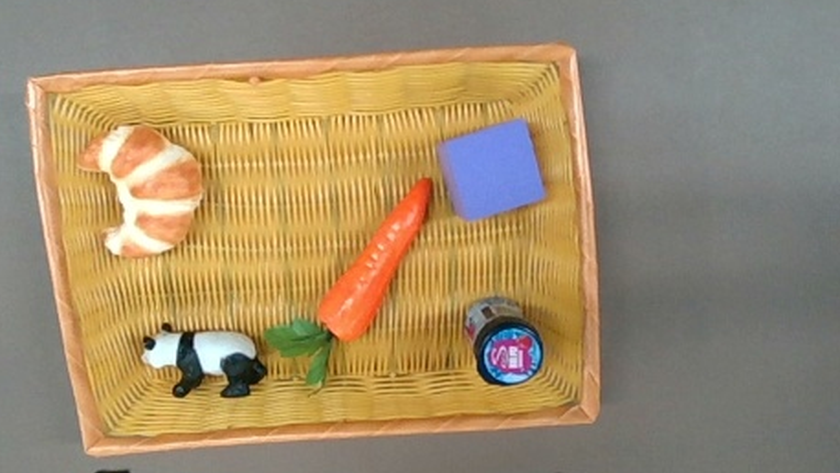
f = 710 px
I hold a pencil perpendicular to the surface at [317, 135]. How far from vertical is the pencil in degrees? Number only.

1

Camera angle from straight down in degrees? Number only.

7

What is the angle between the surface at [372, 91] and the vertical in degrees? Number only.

26

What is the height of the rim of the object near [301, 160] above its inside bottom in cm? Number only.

6.2

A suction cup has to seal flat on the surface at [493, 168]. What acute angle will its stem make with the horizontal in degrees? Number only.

89

